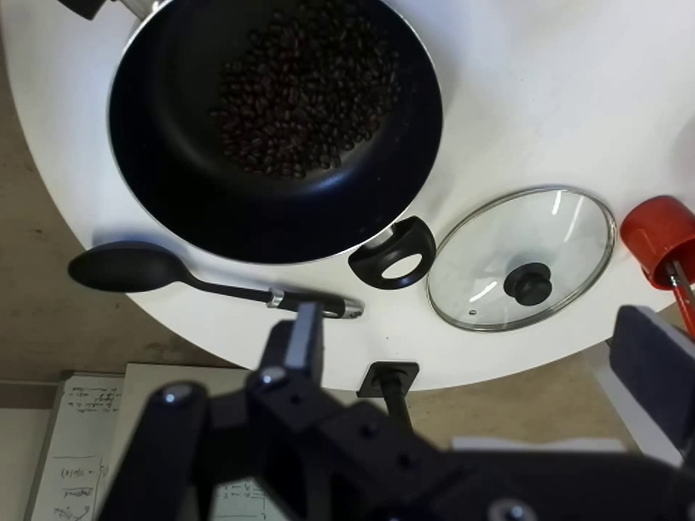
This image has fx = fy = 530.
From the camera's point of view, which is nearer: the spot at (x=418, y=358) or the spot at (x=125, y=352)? spot at (x=418, y=358)
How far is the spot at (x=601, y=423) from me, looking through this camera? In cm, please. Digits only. 266.9
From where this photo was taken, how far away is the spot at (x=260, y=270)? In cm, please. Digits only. 63.9
